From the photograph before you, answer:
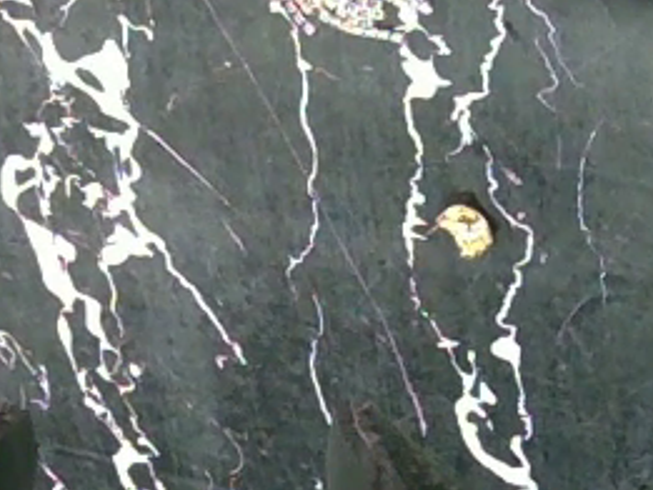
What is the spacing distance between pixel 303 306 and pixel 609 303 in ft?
0.261

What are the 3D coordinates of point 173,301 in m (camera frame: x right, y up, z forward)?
(-0.044, -0.016, 0.308)

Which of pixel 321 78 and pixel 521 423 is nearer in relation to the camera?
pixel 321 78

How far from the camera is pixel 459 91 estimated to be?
0.237 metres

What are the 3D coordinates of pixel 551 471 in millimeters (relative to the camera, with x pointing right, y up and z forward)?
(55, -57, 274)

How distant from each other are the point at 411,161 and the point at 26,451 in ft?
0.441

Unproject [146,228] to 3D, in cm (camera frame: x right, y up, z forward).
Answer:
(-5.1, 0.4, 29.9)

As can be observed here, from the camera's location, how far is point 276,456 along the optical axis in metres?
0.320

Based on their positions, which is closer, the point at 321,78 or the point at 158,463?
the point at 321,78

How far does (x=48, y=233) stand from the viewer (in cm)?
32.0

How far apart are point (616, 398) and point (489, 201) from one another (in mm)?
55

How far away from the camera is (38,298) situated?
33.7 centimetres

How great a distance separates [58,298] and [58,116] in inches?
2.56

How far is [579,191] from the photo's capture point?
23.5 centimetres

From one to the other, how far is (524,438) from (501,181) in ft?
0.231

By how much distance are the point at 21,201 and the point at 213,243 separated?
0.223 ft

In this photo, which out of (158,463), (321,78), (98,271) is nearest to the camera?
(321,78)

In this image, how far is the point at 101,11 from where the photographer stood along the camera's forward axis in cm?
27.1

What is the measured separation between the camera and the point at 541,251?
246mm

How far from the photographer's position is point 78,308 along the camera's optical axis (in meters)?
0.330

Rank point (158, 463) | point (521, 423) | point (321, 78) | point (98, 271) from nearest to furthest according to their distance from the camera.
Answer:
point (321, 78), point (521, 423), point (98, 271), point (158, 463)

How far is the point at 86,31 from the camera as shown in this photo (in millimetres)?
276
